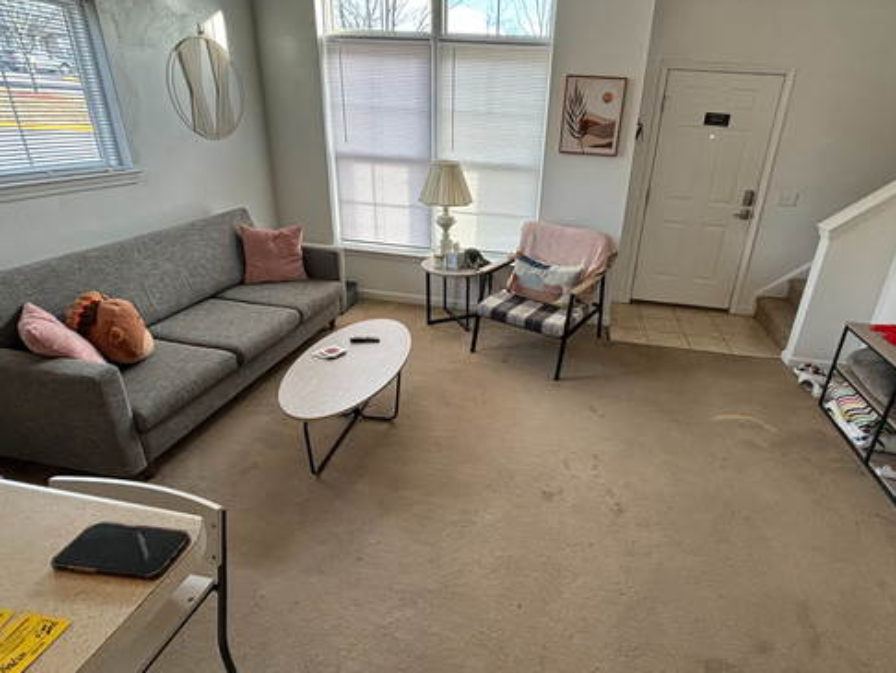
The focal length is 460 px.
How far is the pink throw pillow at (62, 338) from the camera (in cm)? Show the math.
Endpoints: (25, 303), (105, 364)
Real size ≈ 40.8 cm
Size in the image = √((105 − 25)² + (364 − 303)²) = 101 px
Distance = focal length × real size / size in the image = 460 × 40.8 / 101 = 185.8 cm
